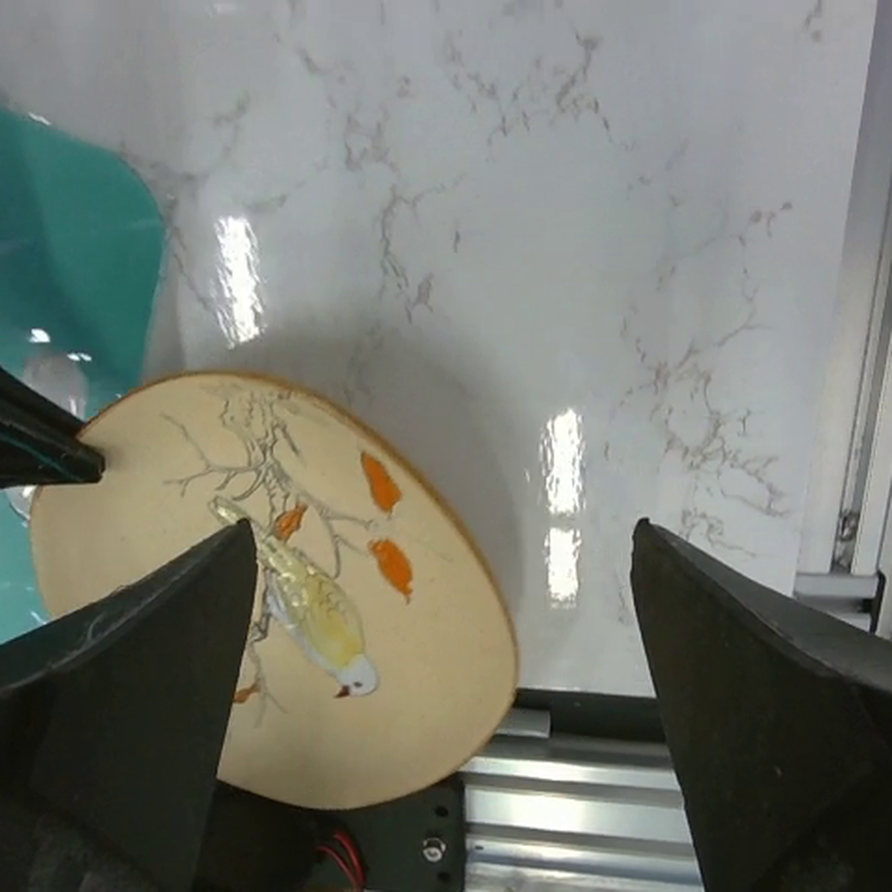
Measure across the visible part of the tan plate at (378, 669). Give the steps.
Physical size ≈ 19.4 cm
Edge pixels: (102, 415), (461, 763)
Size in the image = √((461 − 102)² + (763 − 415)²) = 500 px
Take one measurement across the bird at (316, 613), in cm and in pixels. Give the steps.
Physical size ≈ 10.3 cm
Edge pixels: (224, 496), (376, 689)
Size in the image = √((376 − 224)² + (689 − 496)²) = 246 px
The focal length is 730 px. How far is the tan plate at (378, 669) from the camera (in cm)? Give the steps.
Distance from the camera = focal length × physical size ÷ size in the image = 730 × 19.4 ÷ 500 = 28.3 cm
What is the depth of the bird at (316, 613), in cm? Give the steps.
Distance from the camera = focal length × physical size ÷ size in the image = 730 × 10.3 ÷ 246 = 30.6 cm
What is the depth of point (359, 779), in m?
0.335
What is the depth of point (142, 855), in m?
0.095
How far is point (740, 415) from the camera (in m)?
0.269
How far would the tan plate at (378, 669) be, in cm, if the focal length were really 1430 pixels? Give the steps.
Distance from the camera = focal length × physical size ÷ size in the image = 1430 × 19.4 ÷ 500 = 55.5 cm
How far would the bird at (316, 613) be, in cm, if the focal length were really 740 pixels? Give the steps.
Distance from the camera = focal length × physical size ÷ size in the image = 740 × 10.3 ÷ 246 = 31.0 cm
